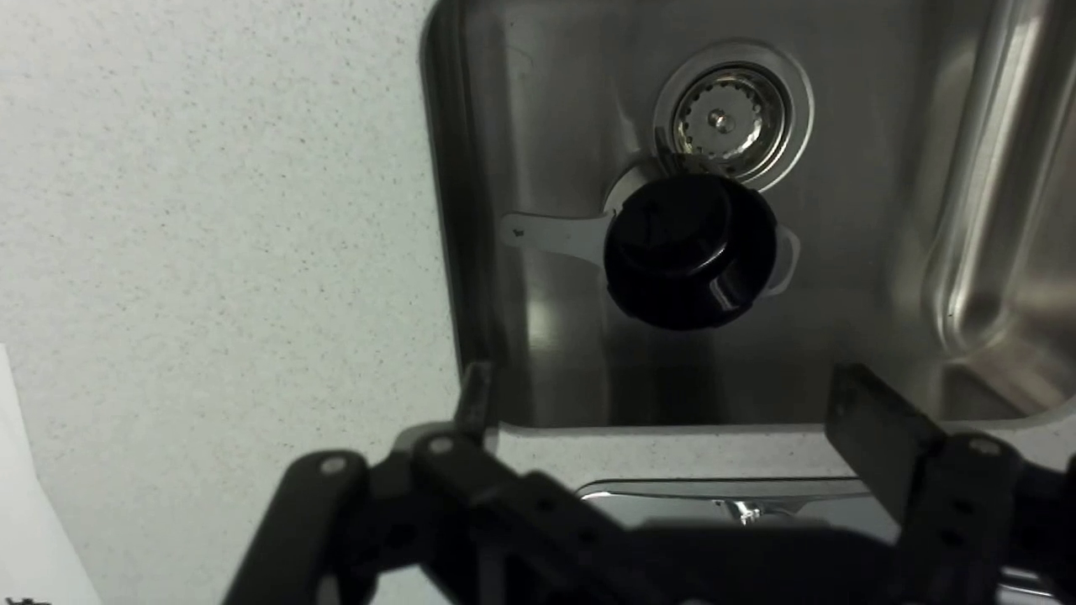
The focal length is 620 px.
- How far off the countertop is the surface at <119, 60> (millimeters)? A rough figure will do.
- 0 mm
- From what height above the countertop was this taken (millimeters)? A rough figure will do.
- 316 mm
